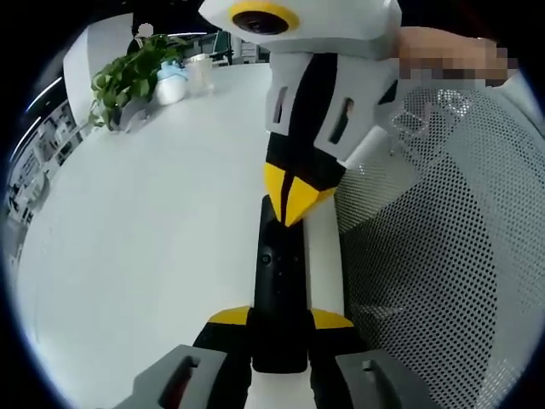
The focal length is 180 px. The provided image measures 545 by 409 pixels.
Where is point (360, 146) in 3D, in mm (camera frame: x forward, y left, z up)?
(86, -43, 39)

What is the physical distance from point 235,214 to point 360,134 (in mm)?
136

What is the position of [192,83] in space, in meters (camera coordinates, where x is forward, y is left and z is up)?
(0.380, 0.265, 0.399)

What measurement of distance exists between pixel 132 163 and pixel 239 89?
15.19 inches

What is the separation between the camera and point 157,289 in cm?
12.8

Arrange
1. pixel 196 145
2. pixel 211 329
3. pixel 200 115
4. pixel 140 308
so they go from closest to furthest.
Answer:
1. pixel 211 329
2. pixel 140 308
3. pixel 196 145
4. pixel 200 115

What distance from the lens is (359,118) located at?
0.077 metres

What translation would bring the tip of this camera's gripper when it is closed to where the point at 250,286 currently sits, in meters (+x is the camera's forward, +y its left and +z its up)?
(0.014, 0.022, -0.006)

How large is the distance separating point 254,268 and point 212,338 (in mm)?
81

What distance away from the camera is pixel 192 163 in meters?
0.223

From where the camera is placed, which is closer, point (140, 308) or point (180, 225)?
point (140, 308)

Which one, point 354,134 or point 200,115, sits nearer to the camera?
point 354,134

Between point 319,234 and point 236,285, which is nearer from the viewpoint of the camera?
point 236,285

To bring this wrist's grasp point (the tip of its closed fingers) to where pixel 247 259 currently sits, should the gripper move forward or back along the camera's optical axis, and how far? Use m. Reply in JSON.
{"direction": "forward", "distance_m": 0.027}

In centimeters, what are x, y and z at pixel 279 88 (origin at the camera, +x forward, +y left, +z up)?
(10.0, 0.1, 8.8)

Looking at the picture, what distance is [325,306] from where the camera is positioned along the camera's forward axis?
0.421 ft

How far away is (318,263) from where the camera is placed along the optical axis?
0.150 metres

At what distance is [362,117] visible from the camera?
0.075m

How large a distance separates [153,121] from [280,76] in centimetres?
43.9

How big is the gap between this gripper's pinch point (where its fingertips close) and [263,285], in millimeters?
11

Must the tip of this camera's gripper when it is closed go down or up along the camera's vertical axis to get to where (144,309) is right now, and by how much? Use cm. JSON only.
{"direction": "down", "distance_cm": 3.5}

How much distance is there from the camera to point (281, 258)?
141 mm

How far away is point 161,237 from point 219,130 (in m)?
0.208

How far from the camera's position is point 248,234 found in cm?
16.5

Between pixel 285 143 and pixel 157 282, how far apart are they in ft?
0.539

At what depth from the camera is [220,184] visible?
200mm

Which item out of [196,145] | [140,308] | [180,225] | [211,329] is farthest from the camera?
[196,145]
